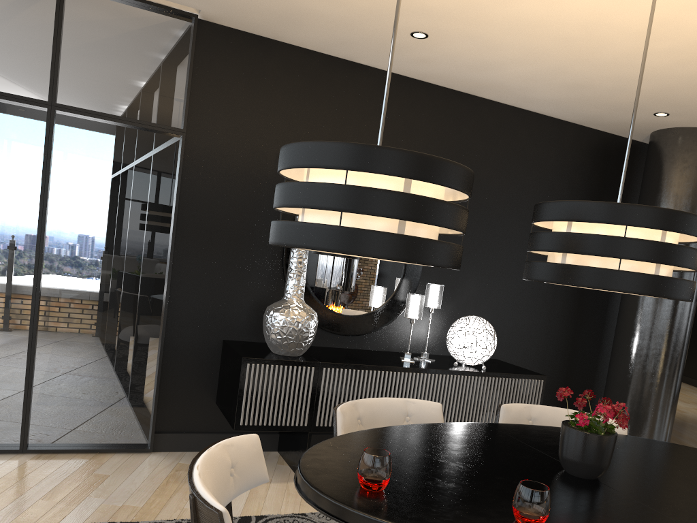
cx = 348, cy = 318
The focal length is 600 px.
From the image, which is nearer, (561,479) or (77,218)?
(561,479)

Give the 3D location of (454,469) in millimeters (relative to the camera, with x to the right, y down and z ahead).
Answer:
(349, 495, 1979)

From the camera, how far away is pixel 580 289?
202 inches

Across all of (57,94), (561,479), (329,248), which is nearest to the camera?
(329,248)

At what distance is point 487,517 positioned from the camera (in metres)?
1.62

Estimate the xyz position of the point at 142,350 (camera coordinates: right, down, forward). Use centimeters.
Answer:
(-131, 20, 381)

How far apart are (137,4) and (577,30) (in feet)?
8.14

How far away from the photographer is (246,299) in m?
4.03

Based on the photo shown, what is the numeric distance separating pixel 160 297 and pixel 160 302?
0.10 ft

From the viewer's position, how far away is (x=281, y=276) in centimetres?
410

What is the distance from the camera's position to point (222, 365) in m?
3.94

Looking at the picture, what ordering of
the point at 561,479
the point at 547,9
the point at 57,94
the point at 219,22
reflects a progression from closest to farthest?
1. the point at 561,479
2. the point at 547,9
3. the point at 57,94
4. the point at 219,22

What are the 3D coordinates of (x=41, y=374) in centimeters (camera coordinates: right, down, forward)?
(-184, 33, 360)

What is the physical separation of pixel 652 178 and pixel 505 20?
2316 mm

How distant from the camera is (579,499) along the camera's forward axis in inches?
73.0

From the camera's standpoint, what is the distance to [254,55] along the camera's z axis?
382 cm

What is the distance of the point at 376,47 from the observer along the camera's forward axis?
3.76m

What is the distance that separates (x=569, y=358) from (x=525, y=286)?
0.82 m

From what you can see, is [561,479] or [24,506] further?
[24,506]

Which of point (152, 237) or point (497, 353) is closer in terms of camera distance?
point (152, 237)

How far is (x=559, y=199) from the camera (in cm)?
491

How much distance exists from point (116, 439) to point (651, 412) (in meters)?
3.97

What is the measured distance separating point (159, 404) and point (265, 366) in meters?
0.88
